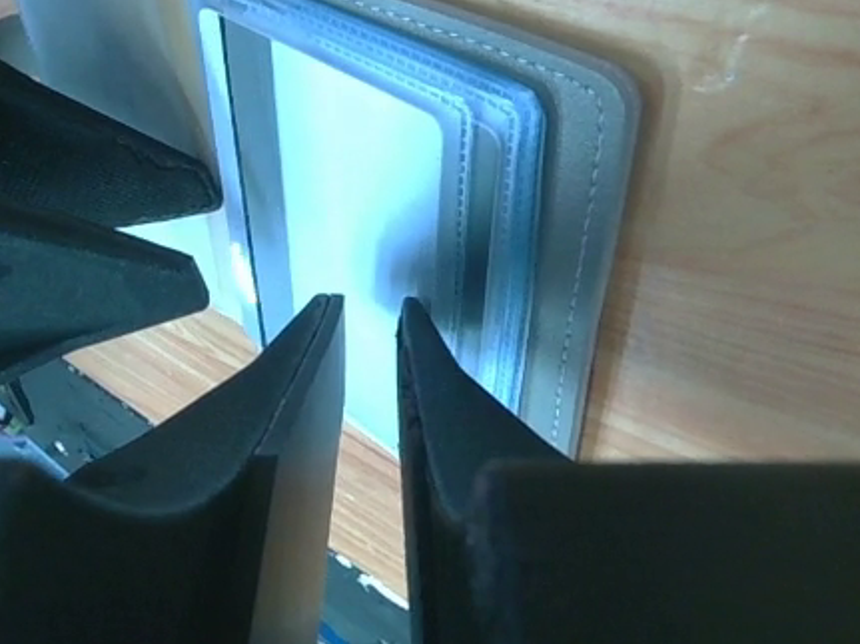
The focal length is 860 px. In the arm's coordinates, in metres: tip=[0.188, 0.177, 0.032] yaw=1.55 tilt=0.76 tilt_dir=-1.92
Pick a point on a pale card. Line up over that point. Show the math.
Pale card: at (360, 166)
Going straight down, the gripper lands at: (400, 288)
Error right in the picture: about -0.008 m
Error up in the picture: about 0.022 m
Picture right, in the arm's axes = (cos(yaw), sin(yaw)) = (cos(1.55), sin(1.55)) = (0.021, 1.000)
Picture up, in the arm's axes = (-sin(yaw), cos(yaw)) = (-1.000, 0.021)
Move = error right * picture right + error up * picture up = -0.008 * (0.021, 1.000) + 0.022 * (-1.000, 0.021) = (-0.022, -0.008) m
Target = tip + move = (0.188, 0.177) + (-0.022, -0.008) = (0.166, 0.169) m
Length of the move = sqrt((-0.022)^2 + (-0.008)^2) = 0.023 m
Lined up before the move (within 0.02 m)? 0.023 >= 0.02, so no
